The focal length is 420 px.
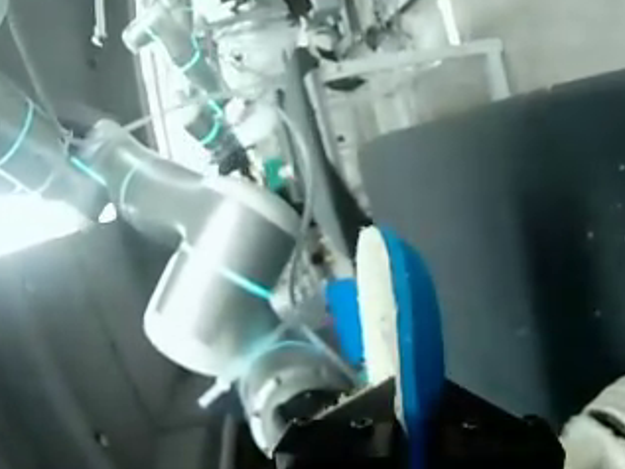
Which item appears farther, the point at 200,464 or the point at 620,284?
the point at 200,464

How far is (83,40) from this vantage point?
13.099ft

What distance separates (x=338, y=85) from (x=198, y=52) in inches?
19.44

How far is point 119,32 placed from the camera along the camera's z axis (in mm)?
4313

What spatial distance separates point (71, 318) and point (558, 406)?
12.803 ft

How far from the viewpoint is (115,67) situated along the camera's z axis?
4476 mm

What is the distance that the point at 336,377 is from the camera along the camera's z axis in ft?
1.08

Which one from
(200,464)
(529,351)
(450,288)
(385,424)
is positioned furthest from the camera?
(200,464)

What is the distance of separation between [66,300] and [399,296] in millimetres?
3954

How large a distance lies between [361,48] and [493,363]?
2.80 meters

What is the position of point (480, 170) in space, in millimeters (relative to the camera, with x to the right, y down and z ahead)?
(119, -47, 281)

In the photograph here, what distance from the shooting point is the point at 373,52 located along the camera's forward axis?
8.475ft

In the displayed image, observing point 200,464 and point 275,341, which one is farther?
point 200,464

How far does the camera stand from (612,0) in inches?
27.91

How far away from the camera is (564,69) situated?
99.4 cm

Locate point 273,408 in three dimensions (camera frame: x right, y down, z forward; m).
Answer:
(-0.036, 0.133, 0.303)

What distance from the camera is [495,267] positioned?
0.30 m

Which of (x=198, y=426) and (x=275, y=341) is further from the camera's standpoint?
(x=198, y=426)

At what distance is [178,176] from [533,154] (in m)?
0.34

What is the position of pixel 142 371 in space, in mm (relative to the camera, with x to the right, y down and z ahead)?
(-1958, 1469, 4210)

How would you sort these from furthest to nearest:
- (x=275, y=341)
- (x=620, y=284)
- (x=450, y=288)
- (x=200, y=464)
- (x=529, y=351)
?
1. (x=200, y=464)
2. (x=450, y=288)
3. (x=275, y=341)
4. (x=529, y=351)
5. (x=620, y=284)

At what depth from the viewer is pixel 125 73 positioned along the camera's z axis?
4569 mm

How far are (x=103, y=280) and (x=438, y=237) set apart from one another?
4407mm
